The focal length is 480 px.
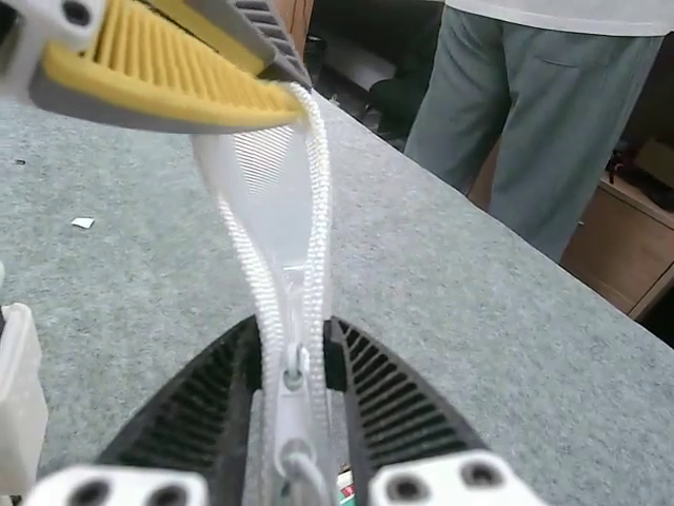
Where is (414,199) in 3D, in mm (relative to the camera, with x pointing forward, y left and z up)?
(551, -97, 57)

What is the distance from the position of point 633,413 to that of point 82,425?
0.39 meters

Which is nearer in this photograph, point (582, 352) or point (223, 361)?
point (223, 361)

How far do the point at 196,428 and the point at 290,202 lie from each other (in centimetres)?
7.9

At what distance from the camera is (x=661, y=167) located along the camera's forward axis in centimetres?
118.9

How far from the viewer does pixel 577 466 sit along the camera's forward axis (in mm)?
325

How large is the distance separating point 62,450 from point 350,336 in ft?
0.69

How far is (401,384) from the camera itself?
3.98 inches

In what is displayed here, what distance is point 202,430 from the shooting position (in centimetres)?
8.9

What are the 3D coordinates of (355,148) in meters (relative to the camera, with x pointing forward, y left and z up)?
(0.616, -0.032, 0.130)

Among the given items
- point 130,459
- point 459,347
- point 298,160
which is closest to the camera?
point 130,459

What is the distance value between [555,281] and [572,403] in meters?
0.16

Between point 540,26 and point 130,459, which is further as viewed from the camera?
point 540,26

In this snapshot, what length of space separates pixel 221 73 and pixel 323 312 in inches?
2.82

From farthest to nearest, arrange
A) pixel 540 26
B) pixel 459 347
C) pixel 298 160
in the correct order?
pixel 540 26
pixel 459 347
pixel 298 160

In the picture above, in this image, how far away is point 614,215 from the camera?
3.851 feet

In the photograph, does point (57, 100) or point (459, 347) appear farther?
point (459, 347)

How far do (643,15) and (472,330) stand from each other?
0.54 metres

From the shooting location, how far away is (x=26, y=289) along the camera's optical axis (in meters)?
0.32

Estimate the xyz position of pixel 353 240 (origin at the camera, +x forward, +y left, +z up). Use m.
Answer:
(0.459, -0.022, 0.008)

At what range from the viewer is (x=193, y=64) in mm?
124

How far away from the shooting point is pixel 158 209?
1.376 ft

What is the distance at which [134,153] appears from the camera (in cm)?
47.7
